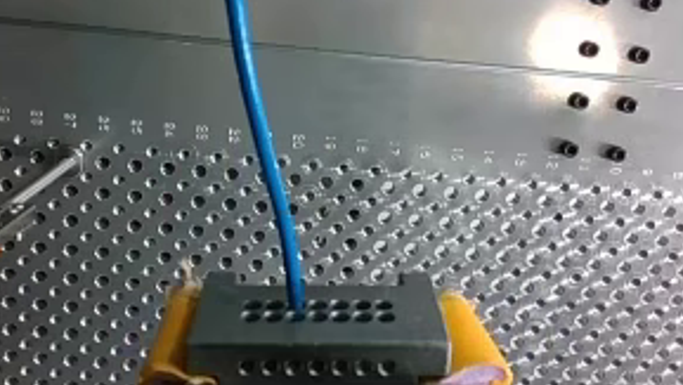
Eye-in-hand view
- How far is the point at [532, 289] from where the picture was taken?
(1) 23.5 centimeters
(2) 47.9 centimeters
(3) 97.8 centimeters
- (2)
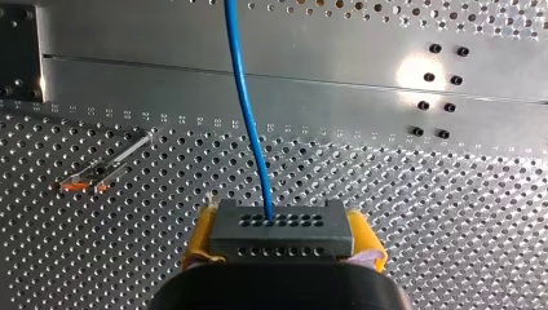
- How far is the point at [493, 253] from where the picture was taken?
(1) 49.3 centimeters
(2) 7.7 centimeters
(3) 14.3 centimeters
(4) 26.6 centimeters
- (1)
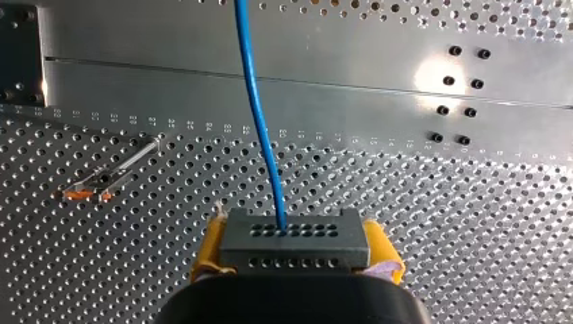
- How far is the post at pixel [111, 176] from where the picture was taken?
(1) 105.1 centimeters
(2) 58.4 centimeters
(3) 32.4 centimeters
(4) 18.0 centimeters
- (3)
